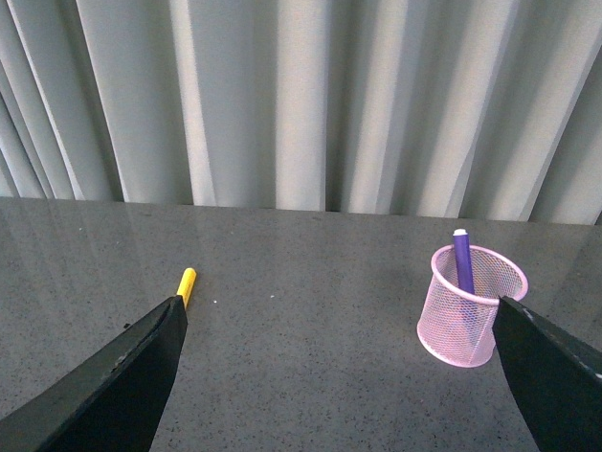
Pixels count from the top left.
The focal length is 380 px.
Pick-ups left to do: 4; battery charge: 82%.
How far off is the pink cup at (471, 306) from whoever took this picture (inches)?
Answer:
In camera coordinates, the pink cup at (471, 306) has a depth of 13.7 inches.
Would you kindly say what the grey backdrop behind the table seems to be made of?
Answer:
It seems to be made of fabric, hanging in folds like a curtain.
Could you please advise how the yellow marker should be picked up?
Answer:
Please grip it gently across its narrow sides, near the middle, so that it doesn't roll or slip.
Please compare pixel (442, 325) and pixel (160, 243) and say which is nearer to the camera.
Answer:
In the comparison between pixel (442, 325) and pixel (160, 243), the closer to the camera is pixel (442, 325).
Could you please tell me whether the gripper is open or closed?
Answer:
It is open.
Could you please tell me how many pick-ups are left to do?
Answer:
4 pick-ups.
